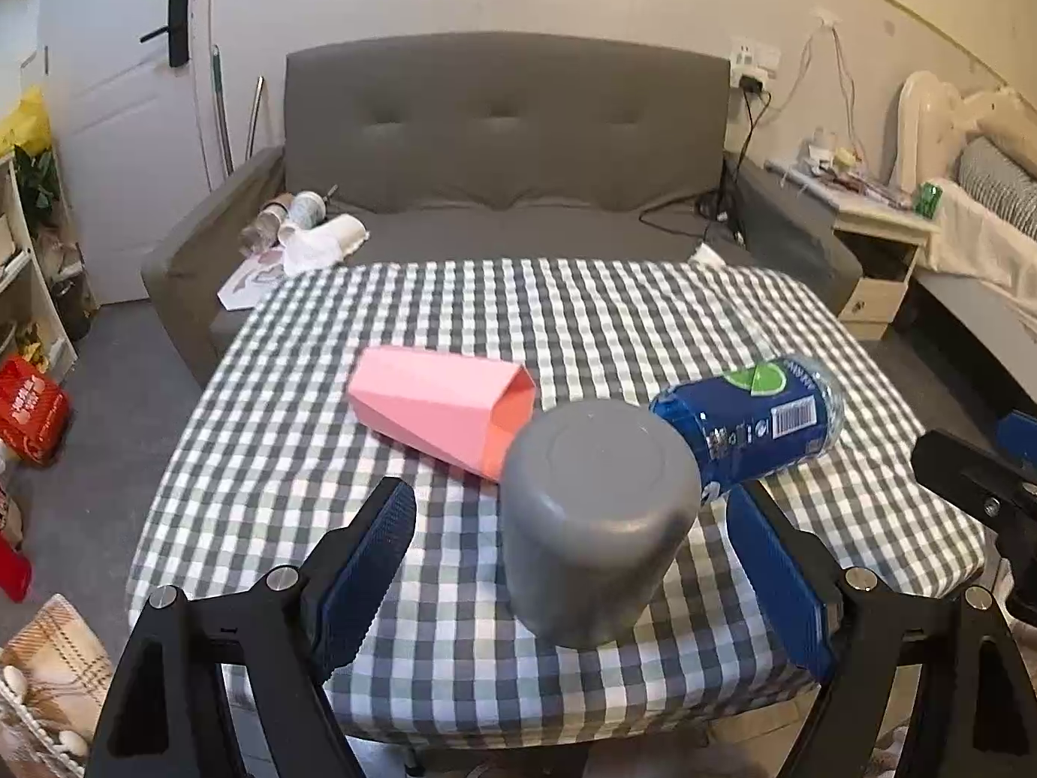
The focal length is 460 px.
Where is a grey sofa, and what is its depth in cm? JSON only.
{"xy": [505, 163], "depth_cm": 104.1}
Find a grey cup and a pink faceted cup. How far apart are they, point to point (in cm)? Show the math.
Grey cup: at (599, 523), depth ≈ 12.8 cm
Pink faceted cup: at (445, 411), depth ≈ 22.2 cm
Offset in the image plane ≈ 7.3 cm
Depth offset = 22.2 - 12.8 = 9.4 cm
Total distance = √(offset in the image plane² + depth offset²) = √(7.3² + 9.4²) = 11.9 cm
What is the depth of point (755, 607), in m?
0.196
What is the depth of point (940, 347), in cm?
133.8
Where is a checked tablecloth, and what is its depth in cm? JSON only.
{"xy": [468, 336], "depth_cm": 35.3}
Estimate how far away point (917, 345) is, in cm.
135.6
